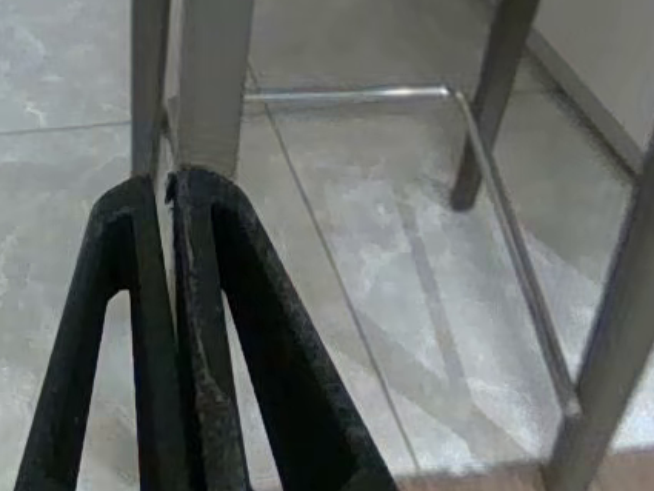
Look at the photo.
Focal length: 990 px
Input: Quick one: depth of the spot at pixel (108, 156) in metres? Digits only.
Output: 1.20
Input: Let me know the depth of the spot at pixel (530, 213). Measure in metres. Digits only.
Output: 1.22
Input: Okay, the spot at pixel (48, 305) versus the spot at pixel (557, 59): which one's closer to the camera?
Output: spot at pixel (48, 305)
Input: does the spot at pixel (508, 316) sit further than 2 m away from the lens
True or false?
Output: false
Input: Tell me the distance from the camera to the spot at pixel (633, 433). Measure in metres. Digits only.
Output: 0.98
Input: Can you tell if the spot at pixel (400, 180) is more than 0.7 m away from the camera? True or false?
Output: true
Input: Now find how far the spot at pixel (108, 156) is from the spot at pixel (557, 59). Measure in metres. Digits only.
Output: 0.59
